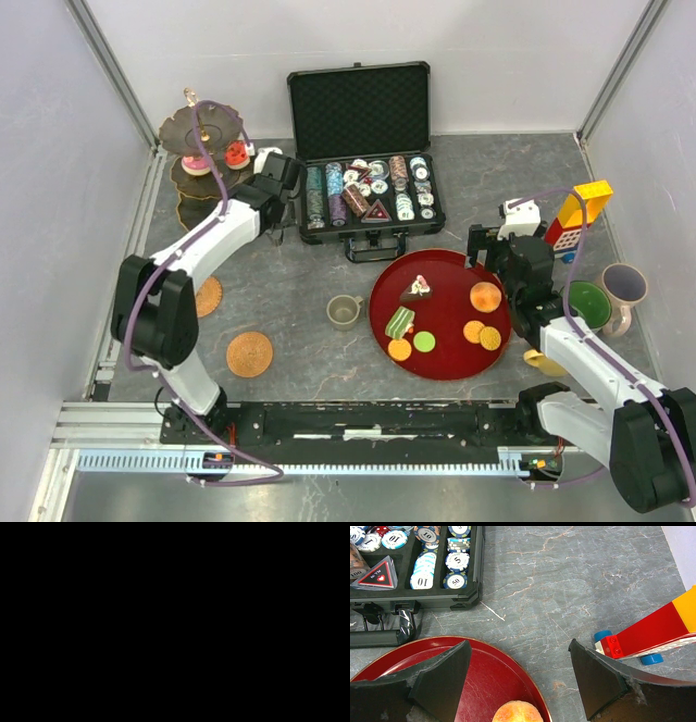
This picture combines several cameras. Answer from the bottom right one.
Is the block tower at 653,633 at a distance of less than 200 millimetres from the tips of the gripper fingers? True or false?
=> True.
